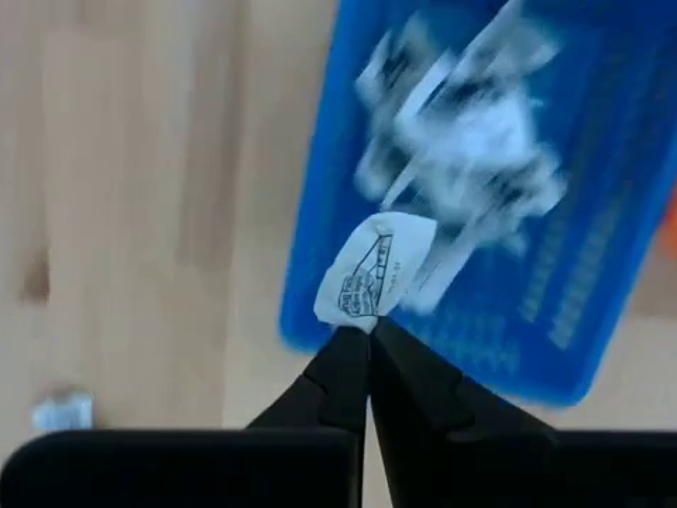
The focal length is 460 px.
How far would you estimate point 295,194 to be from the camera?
8.04 inches

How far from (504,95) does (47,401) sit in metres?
0.269

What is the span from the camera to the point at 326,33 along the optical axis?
0.187 meters

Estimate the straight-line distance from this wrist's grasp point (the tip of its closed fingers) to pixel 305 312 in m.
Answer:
0.056

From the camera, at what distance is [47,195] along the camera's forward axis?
208mm

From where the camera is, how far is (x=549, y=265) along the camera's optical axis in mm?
193

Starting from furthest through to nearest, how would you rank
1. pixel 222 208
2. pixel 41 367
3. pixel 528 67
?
pixel 41 367 > pixel 222 208 > pixel 528 67

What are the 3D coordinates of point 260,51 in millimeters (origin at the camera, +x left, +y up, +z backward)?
(33, 85, -190)

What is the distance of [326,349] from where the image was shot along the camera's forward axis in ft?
0.274

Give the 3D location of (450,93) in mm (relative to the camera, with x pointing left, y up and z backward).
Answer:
(-43, 62, -178)

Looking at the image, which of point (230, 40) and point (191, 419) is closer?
point (230, 40)

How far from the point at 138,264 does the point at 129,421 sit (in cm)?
8.8

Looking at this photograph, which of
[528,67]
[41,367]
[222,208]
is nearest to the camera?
[528,67]

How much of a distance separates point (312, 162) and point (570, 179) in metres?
0.111

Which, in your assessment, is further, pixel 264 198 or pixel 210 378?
pixel 210 378

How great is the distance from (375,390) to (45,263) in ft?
0.652

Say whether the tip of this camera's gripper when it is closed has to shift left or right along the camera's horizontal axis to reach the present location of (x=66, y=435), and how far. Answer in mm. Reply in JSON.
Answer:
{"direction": "left", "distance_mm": 27}

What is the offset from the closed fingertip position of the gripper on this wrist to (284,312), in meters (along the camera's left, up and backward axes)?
(0.025, -0.001, -0.047)

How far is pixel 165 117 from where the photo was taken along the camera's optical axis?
0.198 m

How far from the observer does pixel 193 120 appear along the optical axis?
0.648 ft

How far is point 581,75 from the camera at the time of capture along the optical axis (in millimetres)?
187

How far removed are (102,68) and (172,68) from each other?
3.2 centimetres

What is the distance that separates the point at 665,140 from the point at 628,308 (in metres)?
0.096

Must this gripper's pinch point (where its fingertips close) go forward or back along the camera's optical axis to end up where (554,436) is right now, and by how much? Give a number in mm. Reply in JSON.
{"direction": "back", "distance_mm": 74}

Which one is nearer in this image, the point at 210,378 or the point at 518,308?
the point at 518,308

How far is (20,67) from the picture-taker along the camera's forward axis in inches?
7.63

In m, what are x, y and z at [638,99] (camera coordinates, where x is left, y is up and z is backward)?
(-0.103, 0.053, -0.161)
